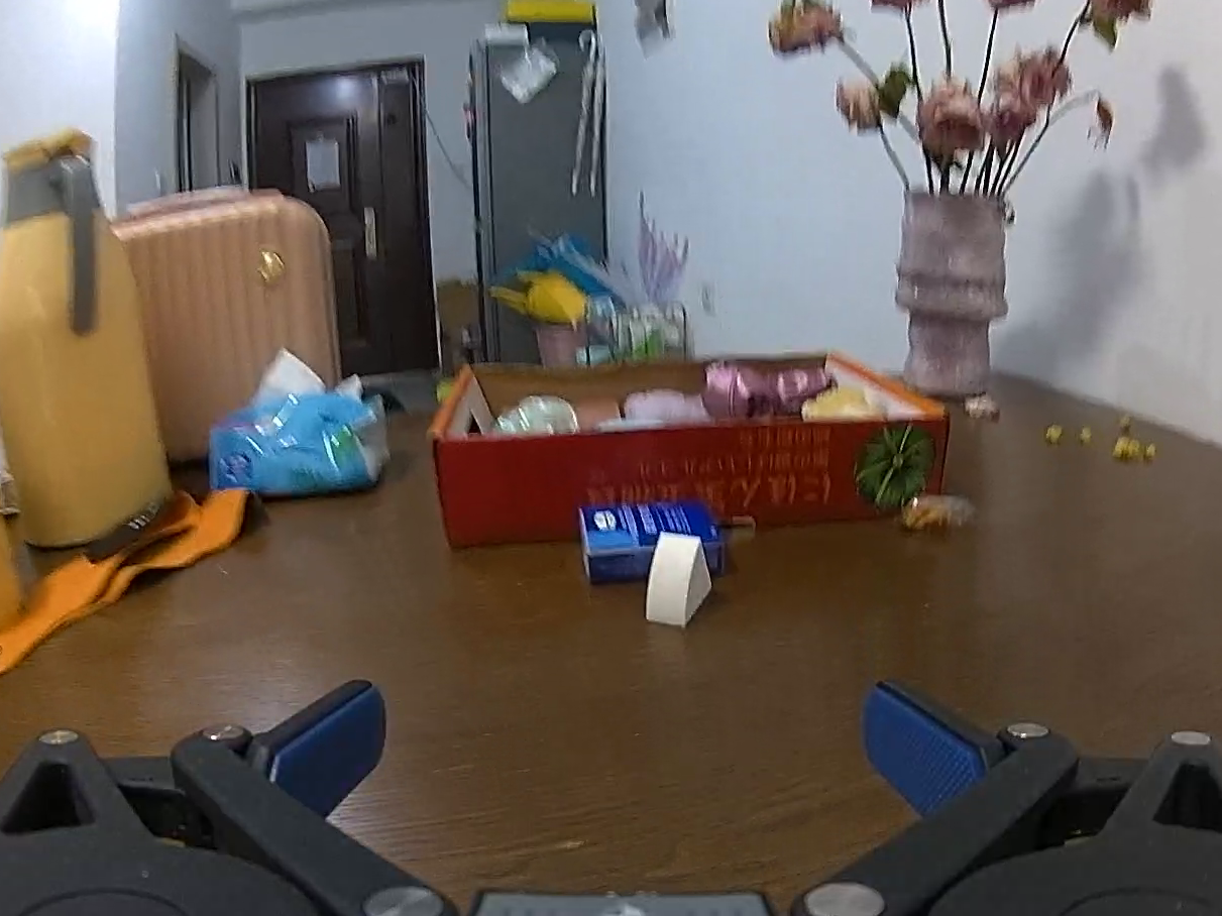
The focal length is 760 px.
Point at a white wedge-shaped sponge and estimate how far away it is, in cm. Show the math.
Location: (677, 581)
Opposite edges: (673, 627), (686, 535)
Size in the image = sqrt((686 - 673)**2 + (627 - 535)**2) = 93 px
True size ~ 4.5 cm
Distance from the camera = focal length * true size / size in the image = 760 * 4.5 / 93 = 36.8 cm
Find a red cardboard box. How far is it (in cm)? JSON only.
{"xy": [692, 475], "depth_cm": 44.7}
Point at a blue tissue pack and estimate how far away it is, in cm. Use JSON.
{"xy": [299, 445], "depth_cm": 52.6}
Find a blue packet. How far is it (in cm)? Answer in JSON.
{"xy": [647, 541], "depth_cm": 39.7}
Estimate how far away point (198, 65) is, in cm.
294.6
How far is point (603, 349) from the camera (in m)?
2.398
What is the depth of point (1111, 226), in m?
0.742
